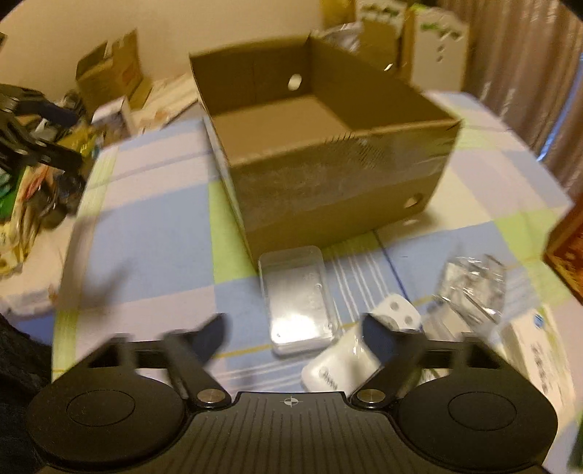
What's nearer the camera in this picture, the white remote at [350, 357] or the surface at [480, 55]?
The white remote at [350, 357]
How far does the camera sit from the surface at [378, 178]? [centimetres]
21.4 centimetres
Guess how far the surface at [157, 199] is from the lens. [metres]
0.301 metres
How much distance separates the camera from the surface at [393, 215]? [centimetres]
26.6 centimetres
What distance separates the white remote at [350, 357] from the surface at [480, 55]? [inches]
66.6 inches
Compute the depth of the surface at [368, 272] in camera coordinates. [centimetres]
24.3 centimetres
